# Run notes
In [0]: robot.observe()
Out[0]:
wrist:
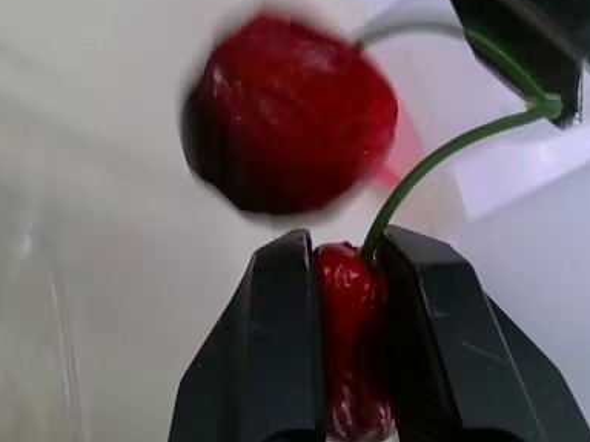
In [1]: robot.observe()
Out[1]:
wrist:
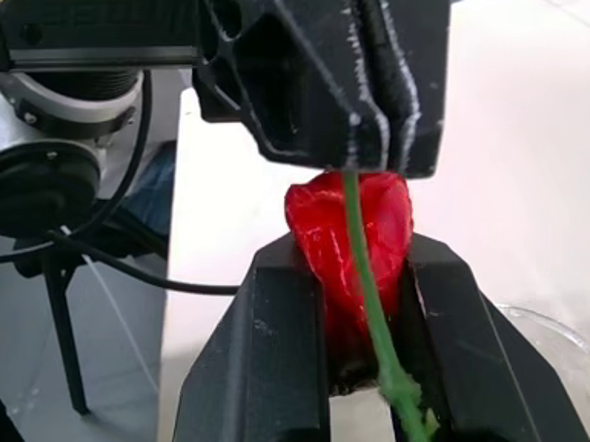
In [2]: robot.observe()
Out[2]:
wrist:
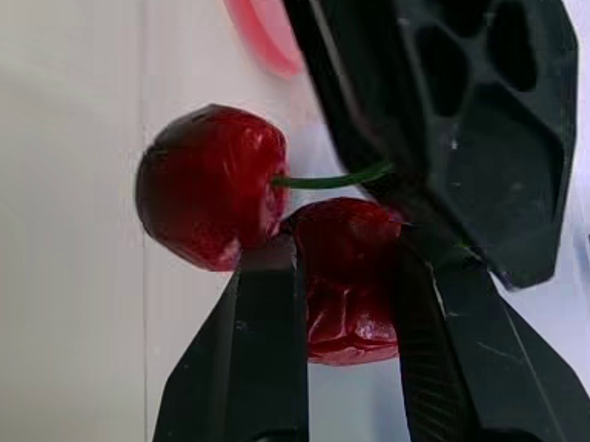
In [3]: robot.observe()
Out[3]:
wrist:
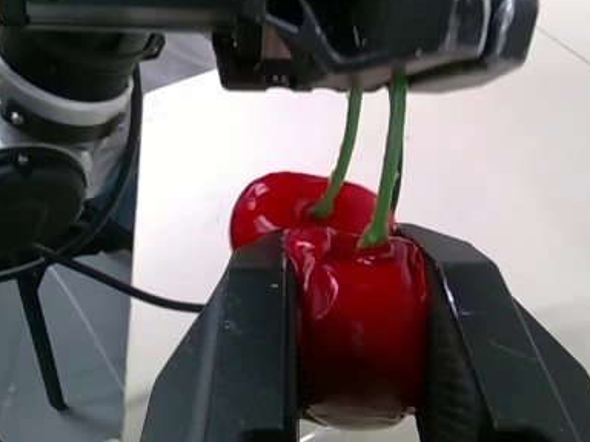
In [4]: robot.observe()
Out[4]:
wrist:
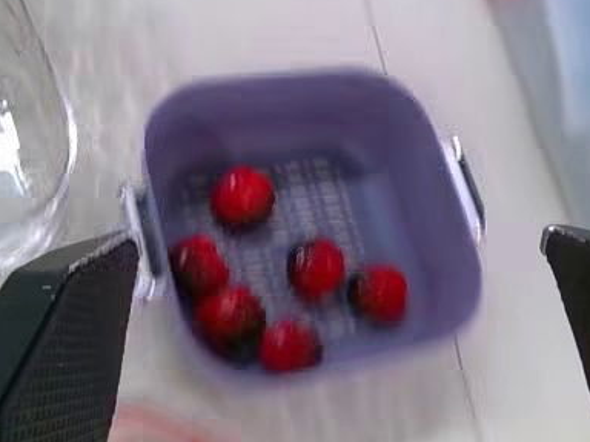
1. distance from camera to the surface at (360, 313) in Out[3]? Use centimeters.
approximately 7.4 cm
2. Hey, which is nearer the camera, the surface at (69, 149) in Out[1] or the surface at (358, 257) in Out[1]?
the surface at (358, 257) in Out[1]
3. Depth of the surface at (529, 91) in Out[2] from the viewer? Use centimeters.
approximately 6.8 cm
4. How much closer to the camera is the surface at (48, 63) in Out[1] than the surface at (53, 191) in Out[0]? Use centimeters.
15.1 cm
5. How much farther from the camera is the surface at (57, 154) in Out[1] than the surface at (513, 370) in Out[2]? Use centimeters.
20.7 cm
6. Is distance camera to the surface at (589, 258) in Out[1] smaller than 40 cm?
yes
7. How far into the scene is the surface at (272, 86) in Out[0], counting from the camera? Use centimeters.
approximately 8.3 cm
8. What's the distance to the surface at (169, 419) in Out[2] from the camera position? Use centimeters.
approximately 6.3 cm
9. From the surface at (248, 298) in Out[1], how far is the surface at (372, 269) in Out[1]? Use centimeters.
approximately 1.5 cm
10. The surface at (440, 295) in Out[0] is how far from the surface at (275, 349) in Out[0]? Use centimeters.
approximately 2.0 cm
